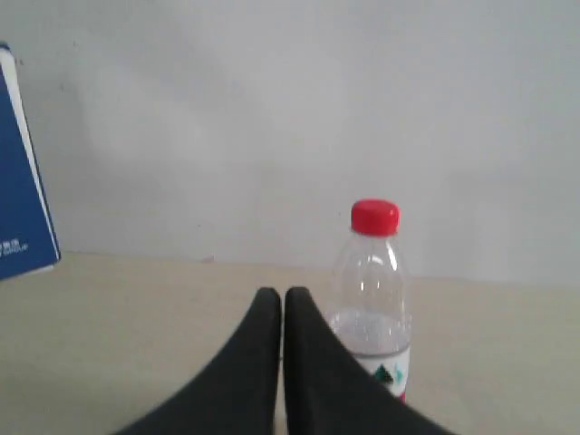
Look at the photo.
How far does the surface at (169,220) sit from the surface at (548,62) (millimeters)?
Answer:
It comes to 573 millimeters.
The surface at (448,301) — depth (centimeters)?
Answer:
Its depth is about 62.8 centimeters.
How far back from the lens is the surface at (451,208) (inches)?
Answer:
Its depth is about 25.1 inches.
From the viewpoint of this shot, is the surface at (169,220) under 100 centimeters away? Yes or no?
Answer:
Yes.
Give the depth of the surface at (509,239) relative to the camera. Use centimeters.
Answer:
64.2 centimeters from the camera.
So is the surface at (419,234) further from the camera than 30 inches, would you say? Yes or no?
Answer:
No.
